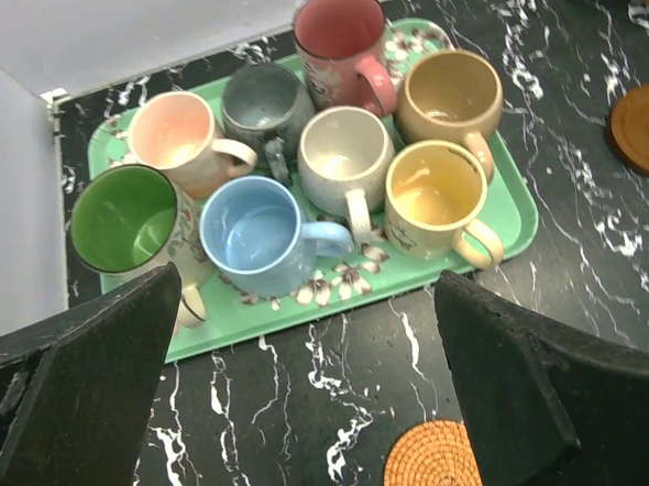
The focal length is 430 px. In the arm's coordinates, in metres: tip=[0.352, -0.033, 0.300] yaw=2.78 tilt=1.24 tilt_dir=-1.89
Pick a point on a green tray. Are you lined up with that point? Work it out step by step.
Green tray: pixel (521, 217)
Going straight down, the gripper lands at: (345, 350)
Error right in the image ≈ 0.179 m
Error up in the image ≈ 0.126 m
Image right, in the arm's axes = (cos(yaw), sin(yaw)) = (cos(2.78), sin(2.78)) = (-0.935, 0.354)
Image up, in the arm's axes = (-sin(yaw), cos(yaw)) = (-0.354, -0.935)
Move = error right × image right + error up × image up = 0.179 × (-0.935, 0.354) + 0.126 × (-0.354, -0.935) = (-0.212, -0.054) m
Target = tip + move = (0.352, -0.033) + (-0.212, -0.054) = (0.140, -0.087) m
Length of the move = √((-0.212)² + (-0.054)²) = 0.219 m
Lined up (within 0.02 m)? 0.219 ≥ 0.02, so no
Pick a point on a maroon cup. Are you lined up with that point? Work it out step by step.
Maroon cup: pixel (340, 30)
Going straight down, the gripper lands at: (345, 350)
Error right in the image ≈ 0.006 m
Error up in the image ≈ 0.295 m
Image right, in the arm's axes = (cos(yaw), sin(yaw)) = (cos(2.78), sin(2.78)) = (-0.935, 0.354)
Image up, in the arm's axes = (-sin(yaw), cos(yaw)) = (-0.354, -0.935)
Move = error right × image right + error up × image up = 0.006 × (-0.935, 0.354) + 0.295 × (-0.354, -0.935) = (-0.110, -0.274) m
Target = tip + move = (0.352, -0.033) + (-0.110, -0.274) = (0.242, -0.307) m
Length of the move = √((-0.110)² + (-0.274)²) = 0.295 m
Lined up (within 0.02 m)? 0.295 ≥ 0.02, so no
